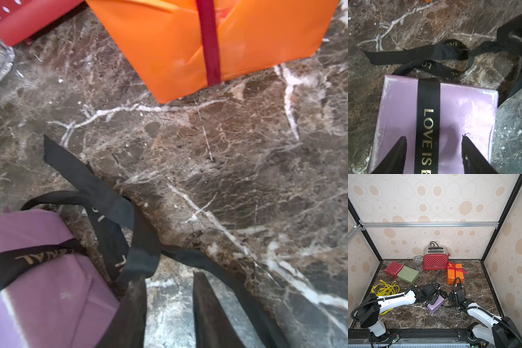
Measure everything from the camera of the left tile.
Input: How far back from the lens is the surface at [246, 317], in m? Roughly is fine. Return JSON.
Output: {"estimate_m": 0.14}
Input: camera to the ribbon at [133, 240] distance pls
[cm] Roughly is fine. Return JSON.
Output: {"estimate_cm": 14}
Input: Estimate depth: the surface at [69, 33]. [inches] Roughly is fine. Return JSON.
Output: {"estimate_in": 11}
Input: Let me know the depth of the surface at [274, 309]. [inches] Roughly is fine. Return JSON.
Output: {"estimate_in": 5}
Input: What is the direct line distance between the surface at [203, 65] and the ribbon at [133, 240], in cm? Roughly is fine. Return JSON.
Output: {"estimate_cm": 13}
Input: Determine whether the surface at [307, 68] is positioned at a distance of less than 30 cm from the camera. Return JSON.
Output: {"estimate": true}
